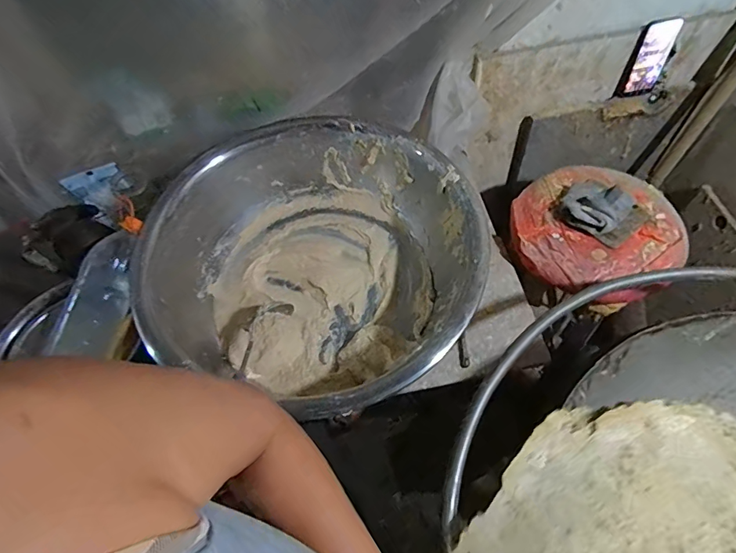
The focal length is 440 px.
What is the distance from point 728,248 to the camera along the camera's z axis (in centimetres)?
103.8

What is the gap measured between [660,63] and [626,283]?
596mm

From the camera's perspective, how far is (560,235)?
0.85m

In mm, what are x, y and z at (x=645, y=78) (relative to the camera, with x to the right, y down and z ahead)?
(611, -436, 969)

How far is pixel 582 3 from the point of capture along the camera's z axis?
0.84 metres

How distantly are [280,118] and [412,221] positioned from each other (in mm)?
346

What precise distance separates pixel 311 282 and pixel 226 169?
290 mm

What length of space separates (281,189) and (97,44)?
41.3 cm

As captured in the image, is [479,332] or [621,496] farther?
[479,332]

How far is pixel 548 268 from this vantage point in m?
0.84

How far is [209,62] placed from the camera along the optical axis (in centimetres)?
84.6

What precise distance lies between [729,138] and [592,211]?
0.47m

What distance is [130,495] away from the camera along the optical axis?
0.654 ft

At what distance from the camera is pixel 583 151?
3.597 feet

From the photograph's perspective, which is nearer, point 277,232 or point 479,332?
point 479,332

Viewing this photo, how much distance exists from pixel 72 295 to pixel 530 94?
39.28 inches

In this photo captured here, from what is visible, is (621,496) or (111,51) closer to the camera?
(621,496)

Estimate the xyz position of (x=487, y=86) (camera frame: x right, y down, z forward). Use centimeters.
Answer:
(25.4, -40.5, 93.6)

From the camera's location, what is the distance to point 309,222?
98.7 centimetres

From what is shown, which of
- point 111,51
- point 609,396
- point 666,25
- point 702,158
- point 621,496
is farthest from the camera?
point 702,158

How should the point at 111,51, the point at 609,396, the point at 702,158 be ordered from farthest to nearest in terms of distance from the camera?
the point at 702,158 → the point at 111,51 → the point at 609,396

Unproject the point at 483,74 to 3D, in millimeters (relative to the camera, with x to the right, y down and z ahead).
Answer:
(238, -418, 908)

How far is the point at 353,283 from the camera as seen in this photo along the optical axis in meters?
0.90
